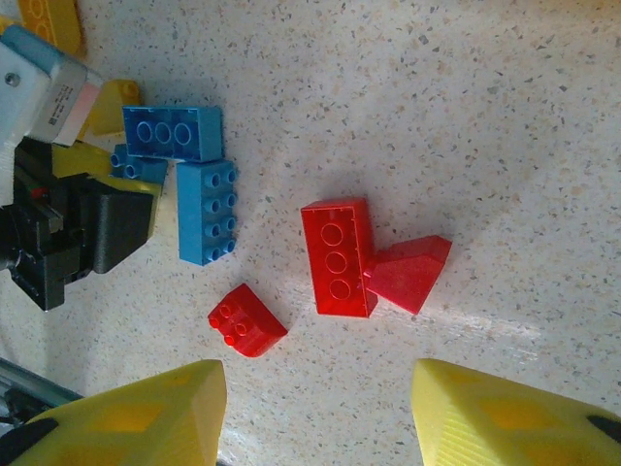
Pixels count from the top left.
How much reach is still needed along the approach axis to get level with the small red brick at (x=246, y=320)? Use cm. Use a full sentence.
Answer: The forward offset of the small red brick at (x=246, y=320) from the gripper's fingertips along the tool axis is 13.6 cm.
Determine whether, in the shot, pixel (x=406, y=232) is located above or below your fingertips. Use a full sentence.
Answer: Pixel (x=406, y=232) appears above the fingertips in the shot.
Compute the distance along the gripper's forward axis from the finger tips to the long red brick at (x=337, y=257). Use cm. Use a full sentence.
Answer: In the gripper's forward direction, the gap from the tips to the long red brick at (x=337, y=257) measures 11.3 cm.
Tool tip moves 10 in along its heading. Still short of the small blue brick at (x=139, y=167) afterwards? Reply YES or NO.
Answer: NO
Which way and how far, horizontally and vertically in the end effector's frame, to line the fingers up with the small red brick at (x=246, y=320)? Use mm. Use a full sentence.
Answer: In the end effector's frame, pointing the fingers straight at the small red brick at (x=246, y=320) calls for a shift of 46 mm to the left and 91 mm down.
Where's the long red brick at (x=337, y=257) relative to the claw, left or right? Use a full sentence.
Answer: To bring the tool in line with the long red brick at (x=337, y=257), nudge it right.
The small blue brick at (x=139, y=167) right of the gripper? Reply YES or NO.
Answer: NO
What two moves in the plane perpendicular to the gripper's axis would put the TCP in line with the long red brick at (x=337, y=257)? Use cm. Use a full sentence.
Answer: The sideways and vertical offset from the gripper's axis to the long red brick at (x=337, y=257) is 1.2 cm to the right and 3.0 cm down.
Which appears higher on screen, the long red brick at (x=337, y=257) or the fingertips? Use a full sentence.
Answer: In the picture, the long red brick at (x=337, y=257) appears higher than the fingertips.
